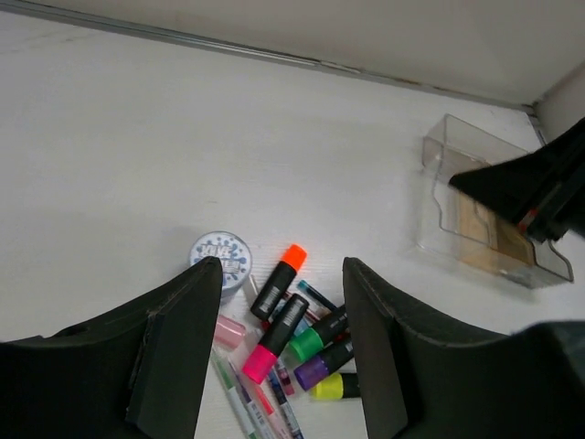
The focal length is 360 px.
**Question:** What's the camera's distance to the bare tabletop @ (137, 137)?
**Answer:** roughly 460 mm

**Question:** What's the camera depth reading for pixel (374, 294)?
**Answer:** roughly 100 mm

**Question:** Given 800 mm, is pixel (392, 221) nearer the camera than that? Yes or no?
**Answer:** yes

